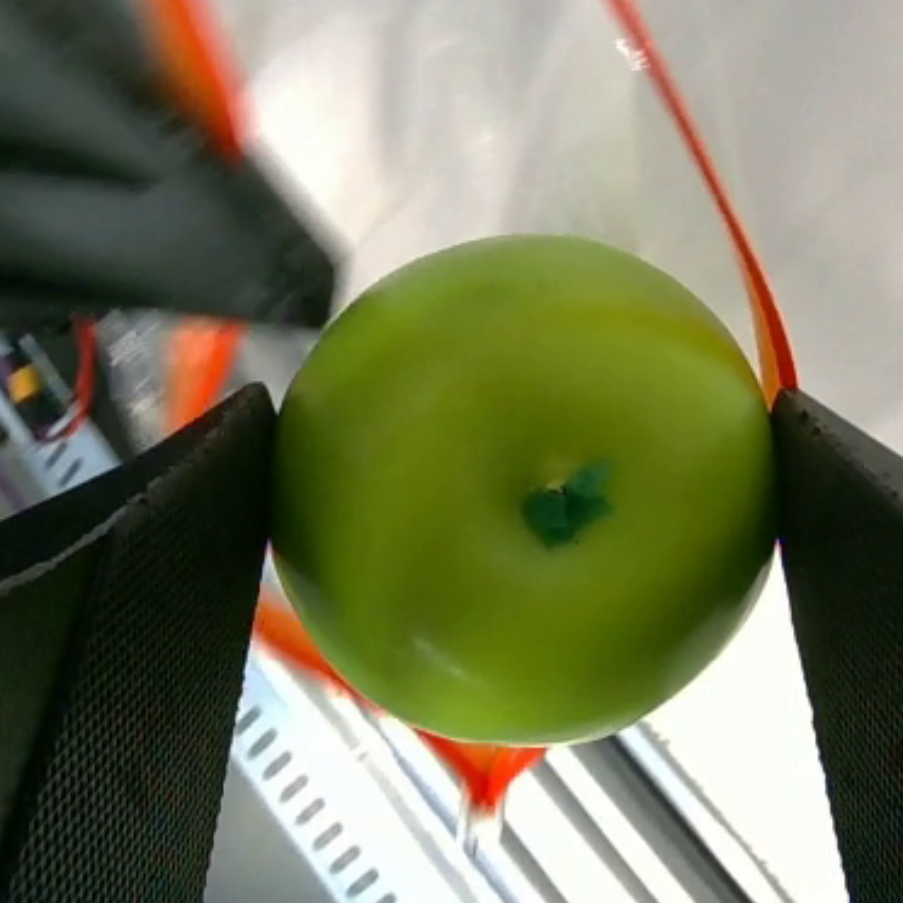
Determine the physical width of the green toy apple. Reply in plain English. My estimate is 6.9 centimeters.
